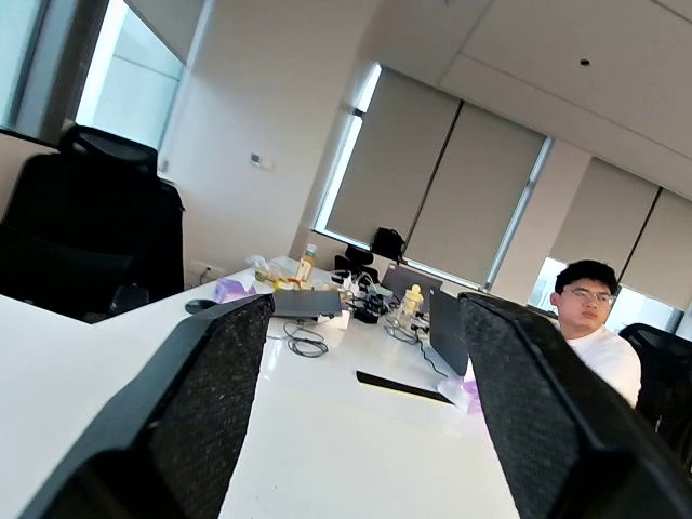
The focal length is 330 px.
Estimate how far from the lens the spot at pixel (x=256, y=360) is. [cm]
9.0 centimeters
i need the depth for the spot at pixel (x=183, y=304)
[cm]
73.7 centimeters
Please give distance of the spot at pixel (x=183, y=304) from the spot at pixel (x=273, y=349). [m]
0.238 meters
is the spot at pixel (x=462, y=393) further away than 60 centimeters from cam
yes
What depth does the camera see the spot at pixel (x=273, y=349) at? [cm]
68.9 centimeters
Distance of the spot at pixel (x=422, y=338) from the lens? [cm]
126.4 centimeters
